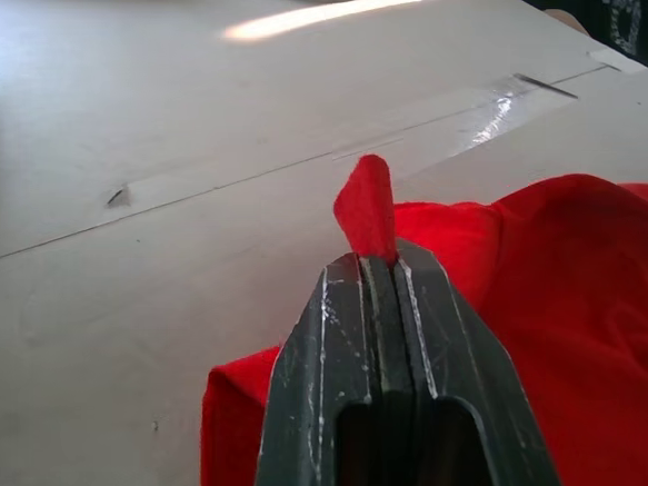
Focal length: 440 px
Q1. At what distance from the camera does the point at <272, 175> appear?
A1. 219 millimetres from the camera.

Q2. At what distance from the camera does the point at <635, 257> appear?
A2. 203 millimetres from the camera.

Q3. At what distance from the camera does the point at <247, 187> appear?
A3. 208 millimetres from the camera.

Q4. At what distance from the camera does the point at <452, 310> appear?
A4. 66 millimetres from the camera.

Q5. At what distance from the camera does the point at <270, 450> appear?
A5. 54 millimetres from the camera.

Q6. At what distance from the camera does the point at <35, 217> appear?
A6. 167 millimetres from the camera.

